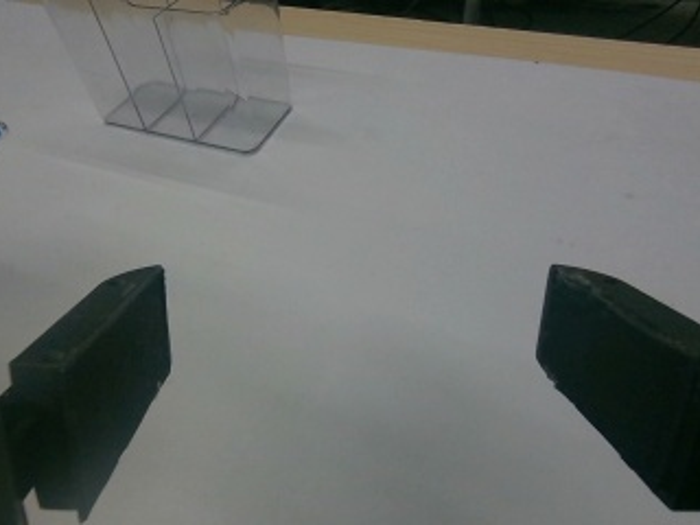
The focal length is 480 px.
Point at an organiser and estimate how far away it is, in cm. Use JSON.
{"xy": [197, 75], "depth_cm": 26.2}
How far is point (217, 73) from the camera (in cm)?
25.6
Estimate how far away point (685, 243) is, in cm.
22.2
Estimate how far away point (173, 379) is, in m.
0.20
